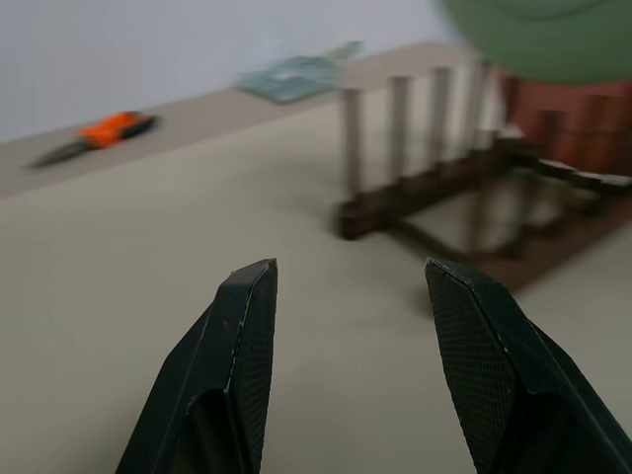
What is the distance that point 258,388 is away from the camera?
7.5cm

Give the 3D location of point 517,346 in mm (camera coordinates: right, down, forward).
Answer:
(34, 18, 65)

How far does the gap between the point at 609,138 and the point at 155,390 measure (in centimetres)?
32.1

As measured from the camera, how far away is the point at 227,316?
0.235 feet

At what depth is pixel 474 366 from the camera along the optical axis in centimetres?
7.5

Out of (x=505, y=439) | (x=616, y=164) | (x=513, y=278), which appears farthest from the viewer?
(x=616, y=164)

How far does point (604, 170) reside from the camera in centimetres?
28.0

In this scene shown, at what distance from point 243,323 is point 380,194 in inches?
8.88

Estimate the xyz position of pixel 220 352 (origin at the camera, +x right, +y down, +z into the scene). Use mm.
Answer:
(-16, 19, 65)

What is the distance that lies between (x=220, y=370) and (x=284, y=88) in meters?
0.563

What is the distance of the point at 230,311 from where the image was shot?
73mm

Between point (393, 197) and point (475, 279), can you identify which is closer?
point (475, 279)

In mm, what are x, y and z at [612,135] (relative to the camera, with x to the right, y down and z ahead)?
(203, -71, 265)

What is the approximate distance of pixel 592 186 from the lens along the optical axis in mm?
278

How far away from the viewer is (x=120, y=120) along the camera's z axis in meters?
0.476

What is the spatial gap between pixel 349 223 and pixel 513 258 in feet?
0.330

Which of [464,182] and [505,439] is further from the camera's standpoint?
[464,182]

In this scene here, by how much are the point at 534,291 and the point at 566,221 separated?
60 millimetres

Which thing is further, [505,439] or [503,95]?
[503,95]

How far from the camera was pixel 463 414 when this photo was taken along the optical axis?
0.081 meters

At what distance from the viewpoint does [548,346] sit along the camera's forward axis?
66mm

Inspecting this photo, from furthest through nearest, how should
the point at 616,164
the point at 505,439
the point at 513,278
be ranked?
the point at 616,164 > the point at 513,278 > the point at 505,439
